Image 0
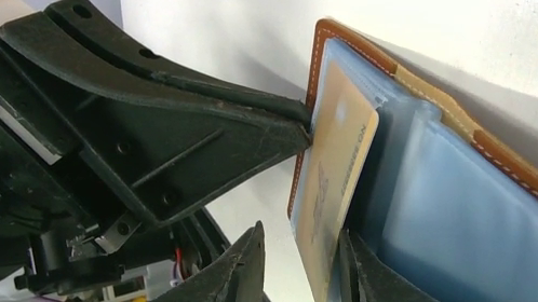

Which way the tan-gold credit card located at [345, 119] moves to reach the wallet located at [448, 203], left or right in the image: right.
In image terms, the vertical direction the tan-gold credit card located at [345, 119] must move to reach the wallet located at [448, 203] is down.
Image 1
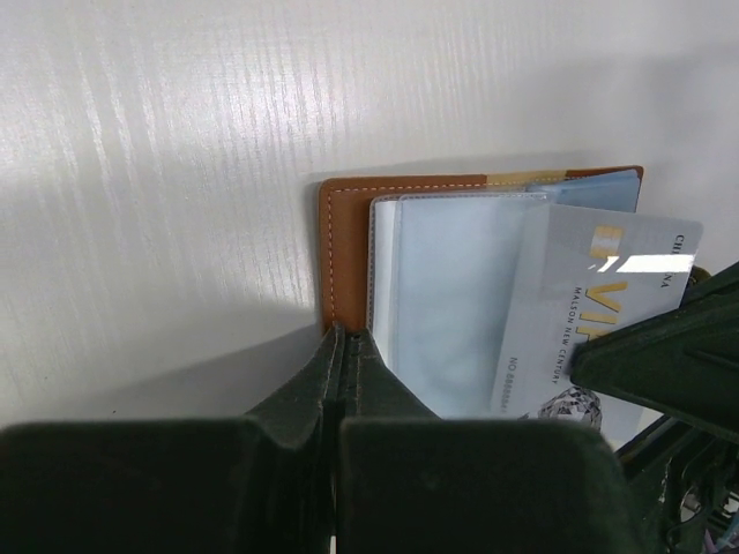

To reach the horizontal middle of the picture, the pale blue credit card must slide left.
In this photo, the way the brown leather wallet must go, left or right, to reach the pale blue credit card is right.
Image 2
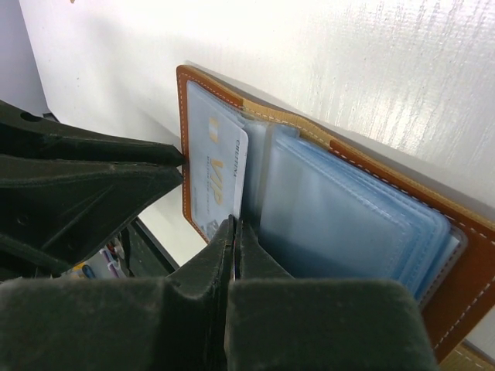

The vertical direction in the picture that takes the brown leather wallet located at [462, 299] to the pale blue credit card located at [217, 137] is up.
